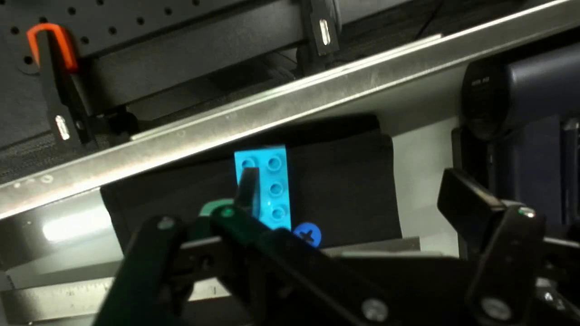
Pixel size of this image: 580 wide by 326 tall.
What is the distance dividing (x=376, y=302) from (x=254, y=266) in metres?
0.039

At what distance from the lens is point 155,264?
3.48 inches

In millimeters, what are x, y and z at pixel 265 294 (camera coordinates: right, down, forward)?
(-8, 40, 100)

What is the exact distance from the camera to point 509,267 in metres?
0.081

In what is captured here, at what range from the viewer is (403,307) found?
7.7 cm

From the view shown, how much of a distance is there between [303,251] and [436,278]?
0.035 m

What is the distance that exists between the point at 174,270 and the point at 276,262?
3.2cm

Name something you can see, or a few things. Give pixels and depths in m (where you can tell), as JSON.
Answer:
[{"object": "metal ruler", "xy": [59, 294], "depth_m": 0.299}, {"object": "blue disc", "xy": [307, 234]}]

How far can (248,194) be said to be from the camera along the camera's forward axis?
13.0 centimetres

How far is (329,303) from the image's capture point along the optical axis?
7.1cm

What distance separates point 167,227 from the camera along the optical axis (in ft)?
0.340

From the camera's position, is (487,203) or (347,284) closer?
(347,284)

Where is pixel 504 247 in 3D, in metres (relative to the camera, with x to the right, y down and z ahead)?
(0.057, 0.023, 0.090)

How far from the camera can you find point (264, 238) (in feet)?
0.303

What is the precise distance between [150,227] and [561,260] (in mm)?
137

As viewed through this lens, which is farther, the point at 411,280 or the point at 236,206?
the point at 236,206

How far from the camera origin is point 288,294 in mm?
84

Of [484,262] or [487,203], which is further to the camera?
[487,203]
